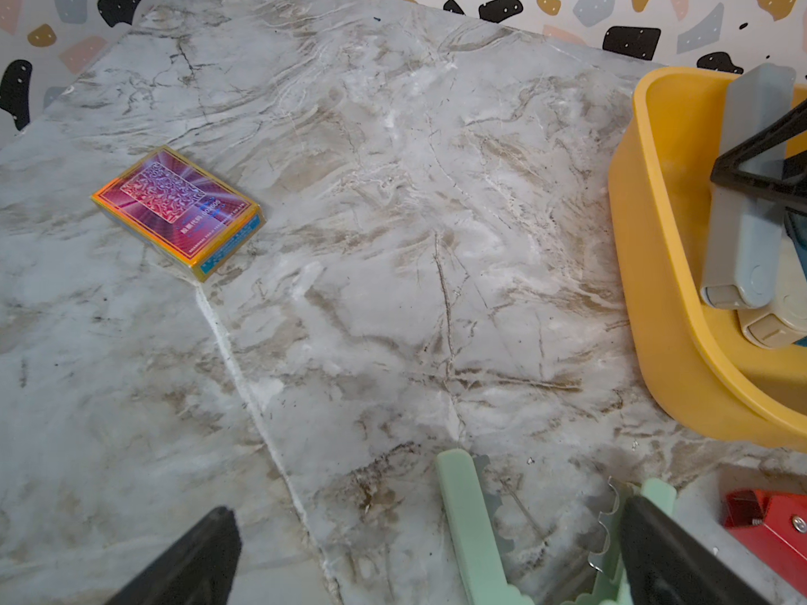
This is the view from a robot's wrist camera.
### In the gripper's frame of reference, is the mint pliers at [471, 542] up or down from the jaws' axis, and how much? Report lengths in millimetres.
down 80 millimetres

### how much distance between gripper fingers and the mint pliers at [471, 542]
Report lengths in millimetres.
96 millimetres

